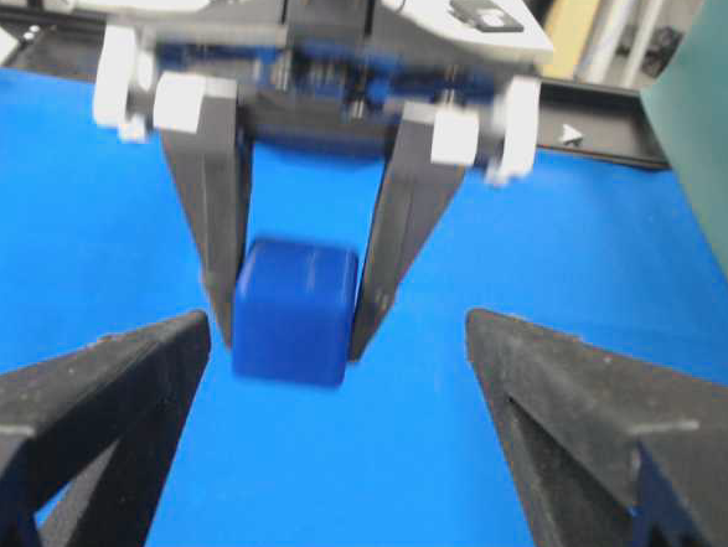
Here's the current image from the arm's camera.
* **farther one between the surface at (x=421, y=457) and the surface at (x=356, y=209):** The surface at (x=356, y=209)
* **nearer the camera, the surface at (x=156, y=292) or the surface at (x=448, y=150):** The surface at (x=448, y=150)
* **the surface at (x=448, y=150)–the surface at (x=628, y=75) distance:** 227.5cm
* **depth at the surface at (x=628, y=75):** 232.4cm
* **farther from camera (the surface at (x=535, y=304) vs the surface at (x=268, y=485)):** The surface at (x=535, y=304)
